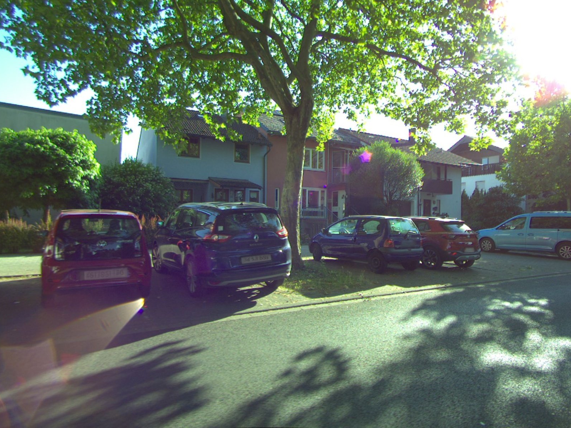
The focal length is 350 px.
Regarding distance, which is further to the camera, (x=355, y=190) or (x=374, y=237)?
(x=355, y=190)

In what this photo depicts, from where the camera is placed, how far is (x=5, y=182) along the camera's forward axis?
12.4 metres

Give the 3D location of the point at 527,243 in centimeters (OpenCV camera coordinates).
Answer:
(981, 114, 1467)

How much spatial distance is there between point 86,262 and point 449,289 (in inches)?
272

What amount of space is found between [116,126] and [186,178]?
33.6 feet

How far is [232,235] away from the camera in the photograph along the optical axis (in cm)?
575

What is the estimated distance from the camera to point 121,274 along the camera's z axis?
217 inches

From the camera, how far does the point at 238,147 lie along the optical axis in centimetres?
2527

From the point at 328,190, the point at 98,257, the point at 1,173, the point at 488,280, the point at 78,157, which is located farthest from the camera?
the point at 328,190

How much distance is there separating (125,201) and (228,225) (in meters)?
11.4

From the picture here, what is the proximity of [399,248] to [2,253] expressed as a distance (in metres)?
11.6

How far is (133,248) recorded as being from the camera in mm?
5767

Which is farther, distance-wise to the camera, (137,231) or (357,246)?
(357,246)

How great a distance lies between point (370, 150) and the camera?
21570 millimetres

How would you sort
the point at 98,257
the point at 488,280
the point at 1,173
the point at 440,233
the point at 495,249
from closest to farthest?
the point at 98,257, the point at 488,280, the point at 440,233, the point at 1,173, the point at 495,249

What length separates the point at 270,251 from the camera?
240 inches

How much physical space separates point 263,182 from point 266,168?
0.88 meters

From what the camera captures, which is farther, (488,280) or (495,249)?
(495,249)

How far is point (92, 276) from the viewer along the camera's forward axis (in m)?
5.21

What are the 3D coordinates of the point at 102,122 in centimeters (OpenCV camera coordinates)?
(-562, -271, 1063)

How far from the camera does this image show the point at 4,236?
1062 cm

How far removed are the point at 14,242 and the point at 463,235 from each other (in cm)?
1374

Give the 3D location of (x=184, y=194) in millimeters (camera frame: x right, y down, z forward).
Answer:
(-6421, -1163, 22088)
